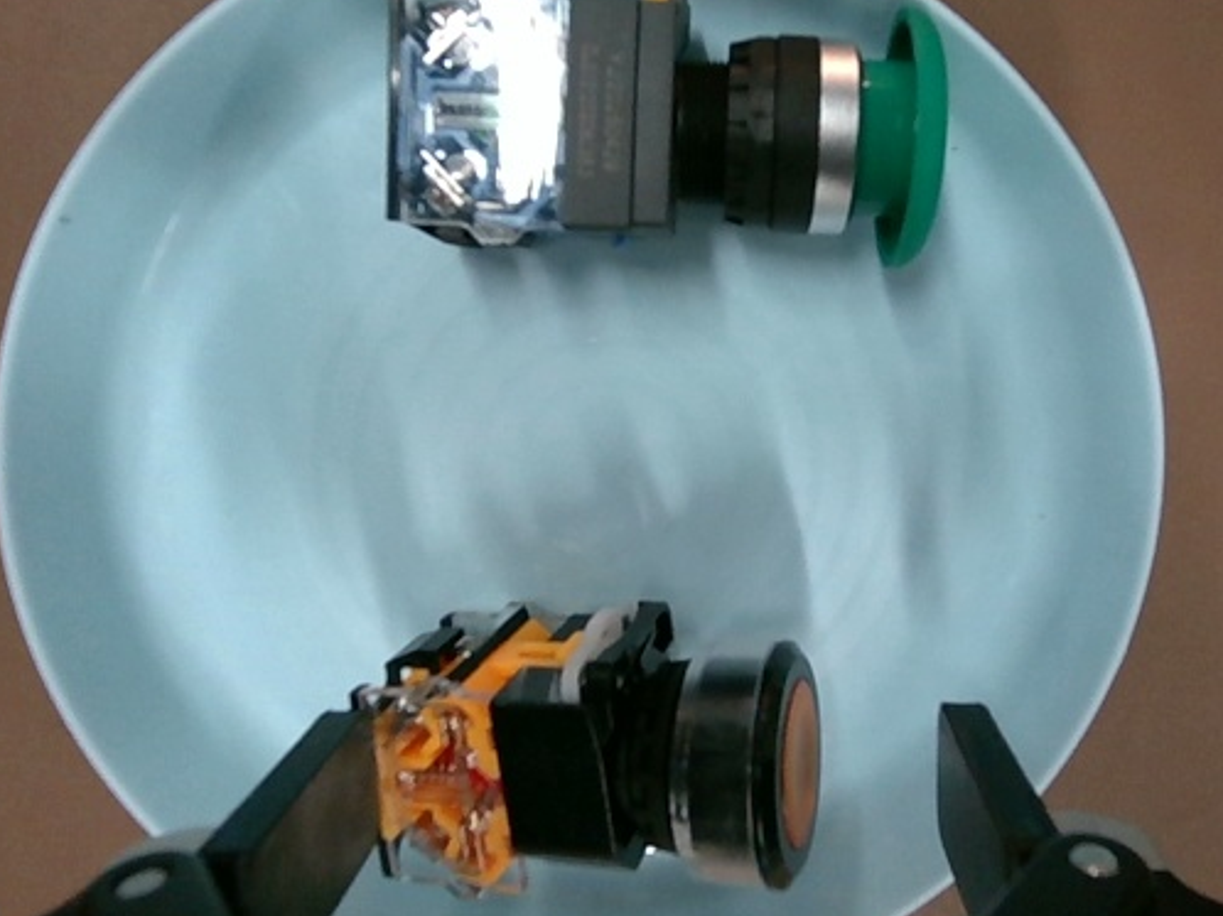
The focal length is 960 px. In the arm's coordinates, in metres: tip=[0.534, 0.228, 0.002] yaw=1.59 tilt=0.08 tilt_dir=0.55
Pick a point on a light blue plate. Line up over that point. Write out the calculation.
Light blue plate: pixel (298, 428)
Where the gripper would land: (662, 726)
Offset right in the image ≈ -0.062 m
Offset up in the image ≈ 0.052 m
Image right, in the arm's axes = (cos(yaw), sin(yaw)) = (cos(1.59), sin(1.59)) = (-0.019, 1.000)
Image up, in the arm's axes = (-sin(yaw), cos(yaw)) = (-1.000, -0.019)
Move = offset right * image right + offset up * image up = -0.062 * (-0.019, 1.000) + 0.052 * (-1.000, -0.019) = (-0.051, -0.063) m
Target = tip + move = (0.534, 0.228) + (-0.051, -0.063) = (0.483, 0.165) m
Length of the move = sqrt((-0.051)^2 + (-0.063)^2) = 0.081 m
Lined up already (within 0.02 m)? 0.081 >= 0.02, so no
